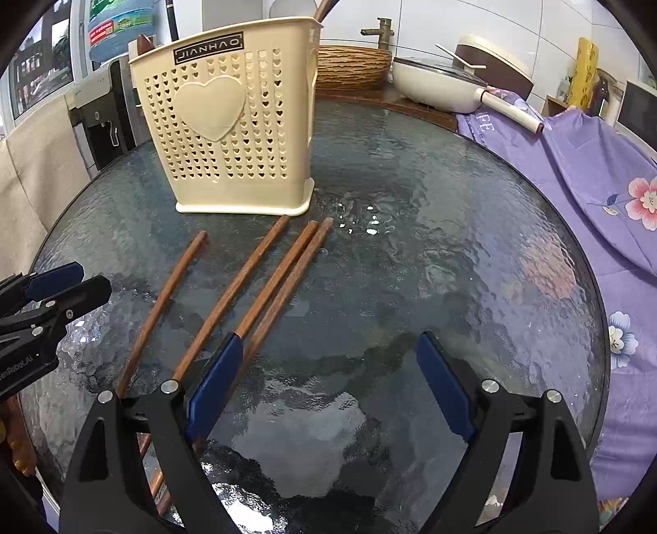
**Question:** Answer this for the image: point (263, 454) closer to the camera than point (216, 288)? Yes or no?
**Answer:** Yes.

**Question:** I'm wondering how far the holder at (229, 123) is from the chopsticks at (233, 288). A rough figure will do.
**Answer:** 11 centimetres.

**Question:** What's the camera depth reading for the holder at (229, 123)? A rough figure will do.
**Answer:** 15 centimetres.

